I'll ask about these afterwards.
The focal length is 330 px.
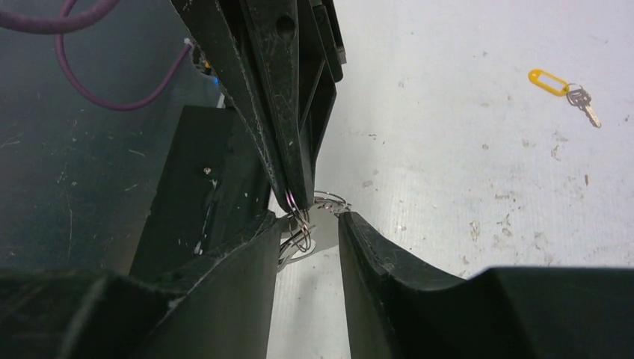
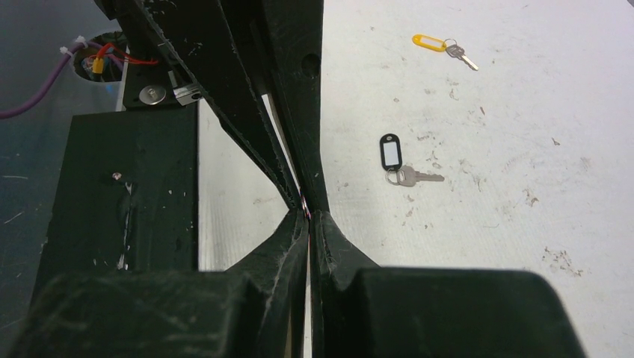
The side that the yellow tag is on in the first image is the right.
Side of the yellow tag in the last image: right.
